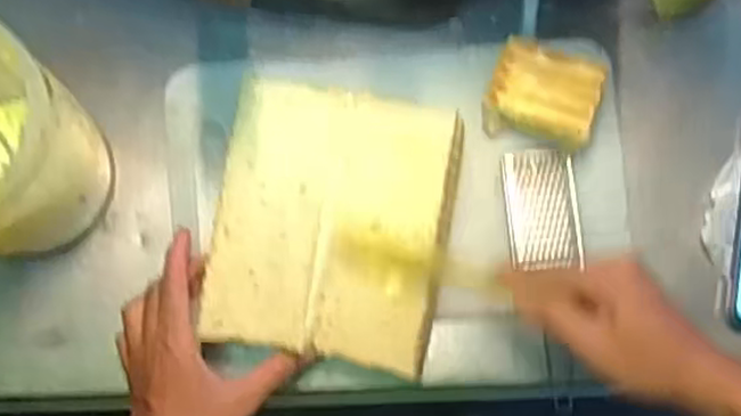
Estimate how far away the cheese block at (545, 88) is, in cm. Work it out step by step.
Edge pixels: (489, 80), (599, 110)
Actual size ≈ 8.1 cm
Size in pixels = √((599 - 489)² + (110 - 80)²) = 114 px
Focal length ≈ 810 px
Depth = focal length · actual size / size in pixels = 810 · 8.1 / 114 = 57.6 cm
